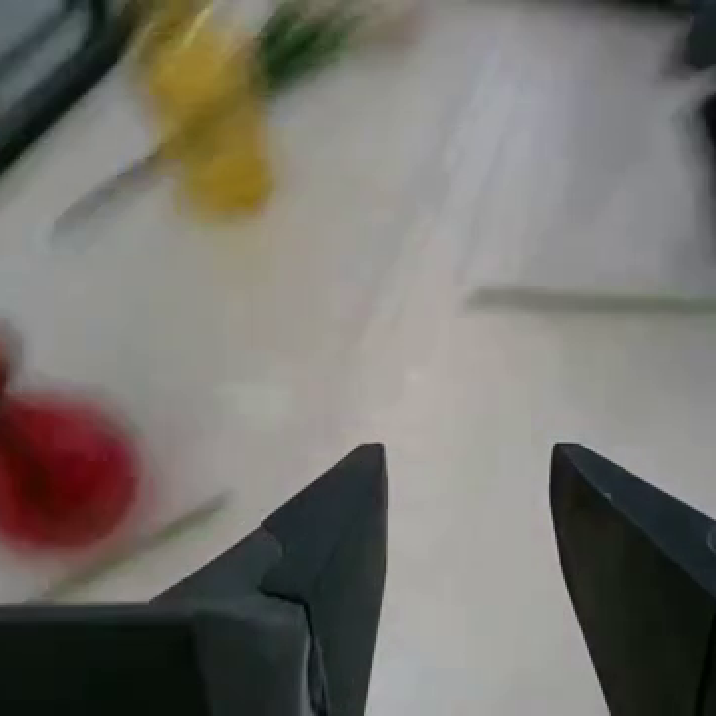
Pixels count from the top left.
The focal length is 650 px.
Q: Is the gripper to the left of the red vase at [48, 468] in the image? (yes/no)
A: no
Q: How far does the arm still need to advance before the fingertips are even with the red vase at [48, 468], in mm? Answer in a sentence.
A: I'd say 127mm.
